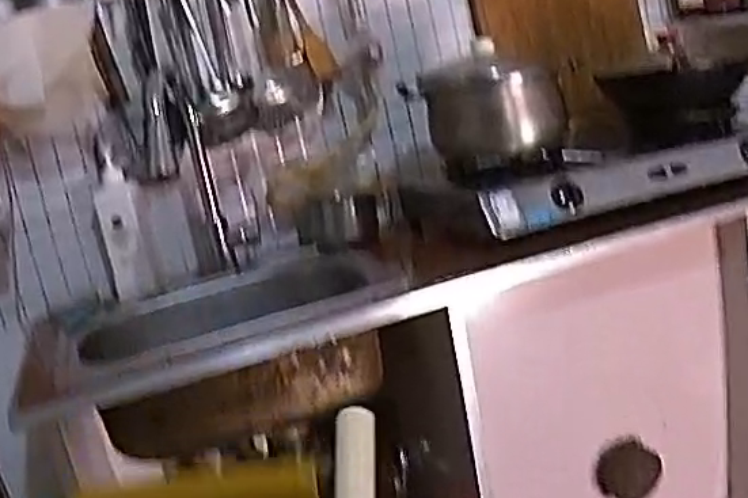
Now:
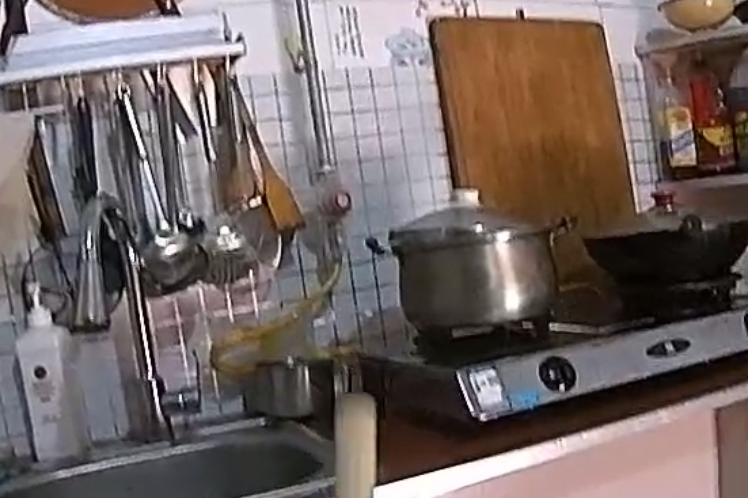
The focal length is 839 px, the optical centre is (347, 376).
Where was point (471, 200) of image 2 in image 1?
[488, 46]
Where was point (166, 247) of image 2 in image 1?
[220, 104]
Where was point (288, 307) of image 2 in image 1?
[333, 147]
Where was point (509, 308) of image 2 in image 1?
[525, 141]
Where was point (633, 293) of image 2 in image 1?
[641, 123]
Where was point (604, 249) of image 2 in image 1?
[612, 85]
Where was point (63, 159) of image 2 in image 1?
[121, 37]
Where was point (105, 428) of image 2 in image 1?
[176, 265]
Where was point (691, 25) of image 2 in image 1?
out of view
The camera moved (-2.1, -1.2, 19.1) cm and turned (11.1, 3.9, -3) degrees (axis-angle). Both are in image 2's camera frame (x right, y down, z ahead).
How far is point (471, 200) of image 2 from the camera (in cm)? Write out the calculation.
Same point in image 1: (488, 46)
Lens distortion: too large to triangulate
Depth by eye ≈ 123.6 cm
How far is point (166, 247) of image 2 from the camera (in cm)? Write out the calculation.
Same point in image 1: (220, 104)
Lens distortion: too large to triangulate
Depth by eye ≈ 128.4 cm
